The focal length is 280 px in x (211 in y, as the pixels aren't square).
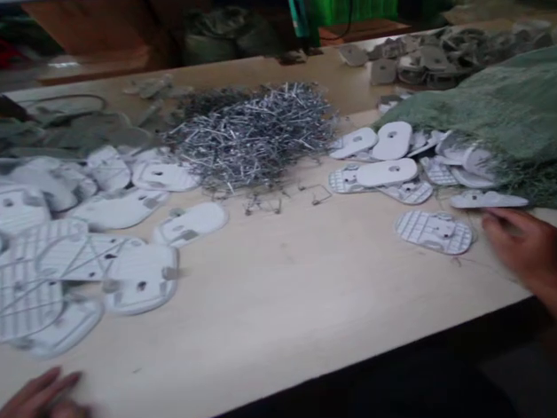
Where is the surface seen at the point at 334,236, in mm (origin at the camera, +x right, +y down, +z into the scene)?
(95, 60, 473)

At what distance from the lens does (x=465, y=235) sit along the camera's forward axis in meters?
0.417

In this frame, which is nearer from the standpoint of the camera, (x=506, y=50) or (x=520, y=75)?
(x=520, y=75)

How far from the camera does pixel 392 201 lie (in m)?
0.481

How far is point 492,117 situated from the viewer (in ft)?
1.302

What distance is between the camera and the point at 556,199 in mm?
390

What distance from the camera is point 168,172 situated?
62.5 cm

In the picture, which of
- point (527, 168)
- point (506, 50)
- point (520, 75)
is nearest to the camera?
point (527, 168)

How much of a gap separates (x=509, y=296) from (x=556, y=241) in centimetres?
12.2

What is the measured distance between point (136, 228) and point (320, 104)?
0.455 metres

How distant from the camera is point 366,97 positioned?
72.6 cm

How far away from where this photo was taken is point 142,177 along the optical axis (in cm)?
63.1

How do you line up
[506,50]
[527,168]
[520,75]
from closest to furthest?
[527,168] < [520,75] < [506,50]

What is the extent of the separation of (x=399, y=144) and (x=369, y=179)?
11.8 cm

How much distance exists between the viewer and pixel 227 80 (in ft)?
2.990

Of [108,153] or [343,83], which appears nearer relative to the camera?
[108,153]

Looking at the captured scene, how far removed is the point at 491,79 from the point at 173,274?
793 mm

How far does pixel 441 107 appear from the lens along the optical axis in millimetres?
491

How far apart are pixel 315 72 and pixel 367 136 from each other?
0.506 meters

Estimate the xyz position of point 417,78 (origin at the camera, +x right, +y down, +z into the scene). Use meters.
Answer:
(0.408, -0.509, 0.701)

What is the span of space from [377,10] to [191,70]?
1.991 meters

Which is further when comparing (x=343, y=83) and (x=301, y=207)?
(x=343, y=83)

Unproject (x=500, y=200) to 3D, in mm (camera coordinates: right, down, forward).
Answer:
(349, -12, 385)
